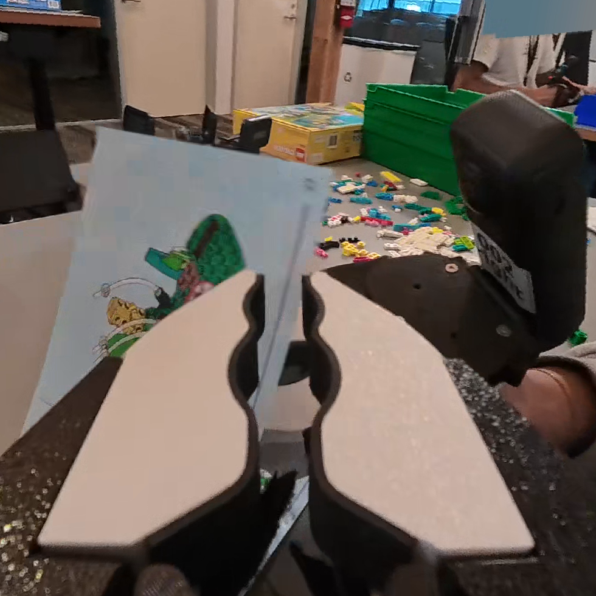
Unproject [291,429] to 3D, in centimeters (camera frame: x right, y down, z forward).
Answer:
(-0.3, 5.0, 18.1)

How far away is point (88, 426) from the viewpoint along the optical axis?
0.078 meters

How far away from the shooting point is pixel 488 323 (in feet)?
0.680

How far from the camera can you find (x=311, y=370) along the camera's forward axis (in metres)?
0.105

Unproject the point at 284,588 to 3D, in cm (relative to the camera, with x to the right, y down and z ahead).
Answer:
(-0.6, 13.2, 21.7)

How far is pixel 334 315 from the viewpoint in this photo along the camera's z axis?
4.23 inches

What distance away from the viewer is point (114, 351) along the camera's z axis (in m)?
0.177

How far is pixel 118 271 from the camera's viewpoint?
0.581 feet

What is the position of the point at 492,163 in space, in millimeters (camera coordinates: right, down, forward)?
(58, -40, 151)

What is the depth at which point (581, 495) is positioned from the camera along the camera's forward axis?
7.0 centimetres

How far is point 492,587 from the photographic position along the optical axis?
5.9 cm

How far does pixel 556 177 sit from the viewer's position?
14.9 centimetres
